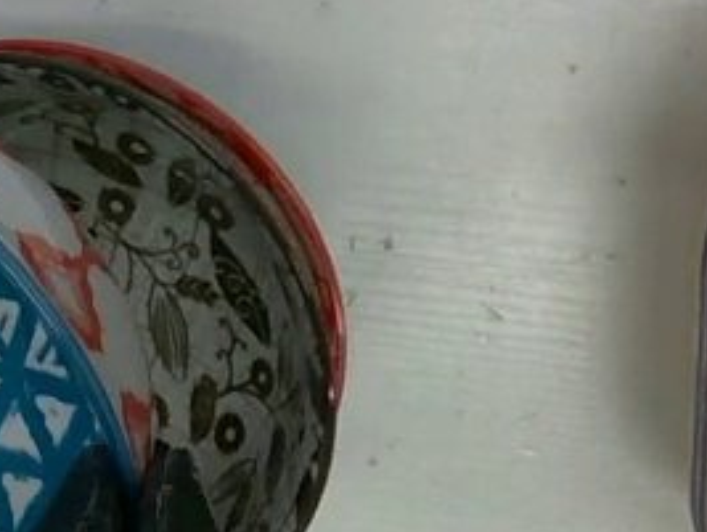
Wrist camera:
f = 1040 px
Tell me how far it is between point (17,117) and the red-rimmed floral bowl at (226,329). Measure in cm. 5.4
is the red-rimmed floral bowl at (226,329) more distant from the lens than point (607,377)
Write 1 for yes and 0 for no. 0
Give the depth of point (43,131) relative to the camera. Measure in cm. 18.4
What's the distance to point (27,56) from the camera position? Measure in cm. 17.4
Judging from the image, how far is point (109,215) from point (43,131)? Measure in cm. 2.0
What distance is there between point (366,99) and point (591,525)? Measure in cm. 12.4
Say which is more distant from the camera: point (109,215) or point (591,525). point (591,525)
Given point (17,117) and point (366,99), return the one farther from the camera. point (366,99)
